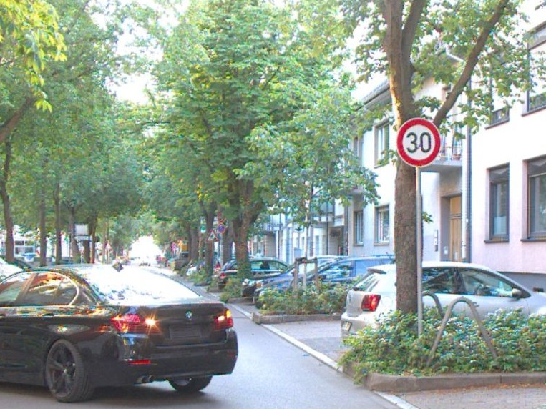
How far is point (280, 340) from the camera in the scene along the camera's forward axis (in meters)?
22.5

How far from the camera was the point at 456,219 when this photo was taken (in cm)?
3695

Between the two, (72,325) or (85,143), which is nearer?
(72,325)

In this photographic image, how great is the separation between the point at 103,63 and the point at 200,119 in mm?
4890

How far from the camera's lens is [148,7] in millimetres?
35719

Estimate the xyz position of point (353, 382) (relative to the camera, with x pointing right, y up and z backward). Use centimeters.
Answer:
(104, -220, -1492)

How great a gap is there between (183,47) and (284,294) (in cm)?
747

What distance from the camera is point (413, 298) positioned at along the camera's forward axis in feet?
50.0

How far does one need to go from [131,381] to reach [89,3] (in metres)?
21.4

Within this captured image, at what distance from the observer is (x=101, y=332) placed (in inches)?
471

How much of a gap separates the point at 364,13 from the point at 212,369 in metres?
6.19

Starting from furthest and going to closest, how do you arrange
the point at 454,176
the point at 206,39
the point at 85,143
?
the point at 85,143, the point at 206,39, the point at 454,176

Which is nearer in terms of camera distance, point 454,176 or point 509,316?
point 509,316

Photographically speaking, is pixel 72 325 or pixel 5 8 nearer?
pixel 72 325

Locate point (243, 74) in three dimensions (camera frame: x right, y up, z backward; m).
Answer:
(-0.97, 4.14, -38.91)

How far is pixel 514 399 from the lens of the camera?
41.1 ft

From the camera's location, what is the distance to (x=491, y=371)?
1410 cm

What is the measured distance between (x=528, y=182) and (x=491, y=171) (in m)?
3.20

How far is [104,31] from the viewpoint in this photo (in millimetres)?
33832

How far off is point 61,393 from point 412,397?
13.0 feet

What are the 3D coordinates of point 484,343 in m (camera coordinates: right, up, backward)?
(2.69, -1.68, -14.60)

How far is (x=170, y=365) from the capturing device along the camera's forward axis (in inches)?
473

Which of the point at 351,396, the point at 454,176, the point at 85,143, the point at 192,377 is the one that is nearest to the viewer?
the point at 192,377
